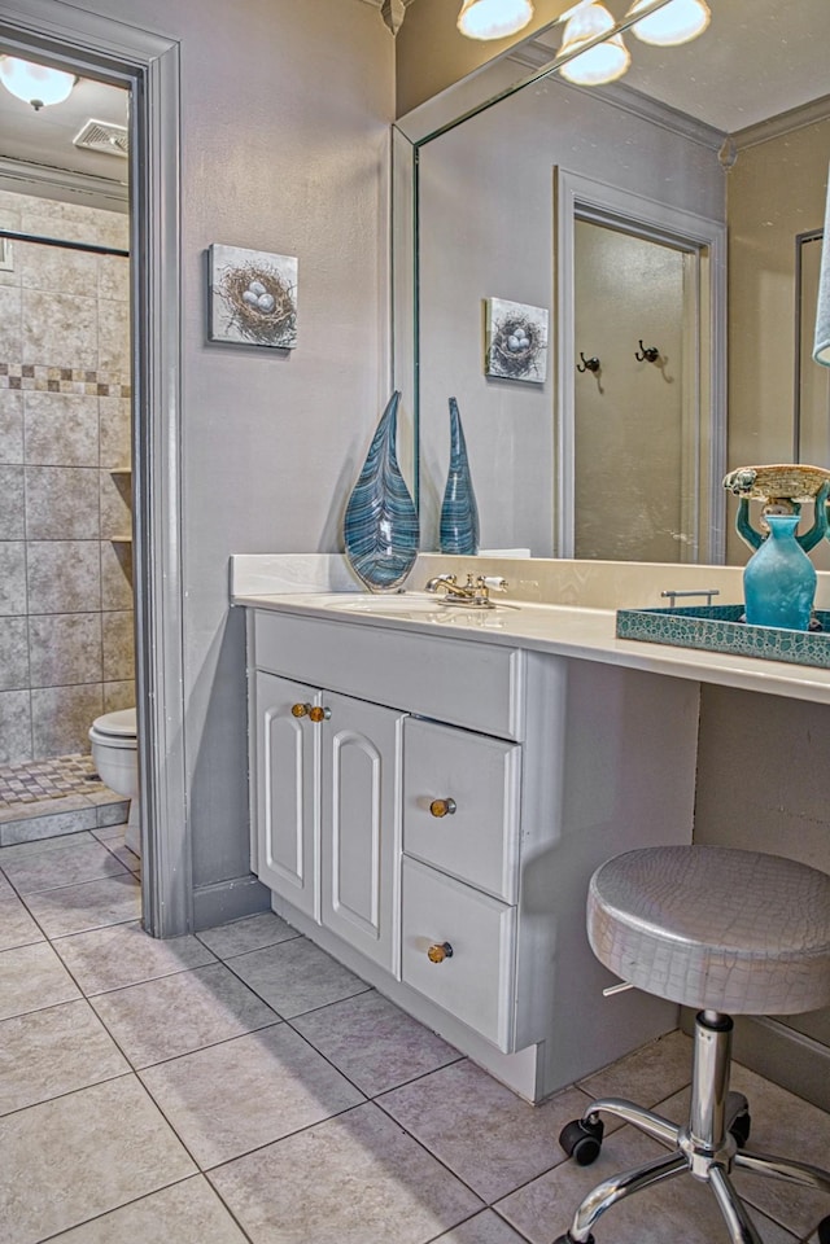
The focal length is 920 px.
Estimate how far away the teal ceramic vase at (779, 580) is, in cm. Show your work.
Endpoints: (792, 514), (777, 628)
True span ~ 16.5 cm
Apparent span = sqrt((792 - 777)**2 + (628 - 514)**2) = 115 px
Distance from the camera = focal length * true span / apparent span = 920 * 16.5 / 115 = 132.0 cm
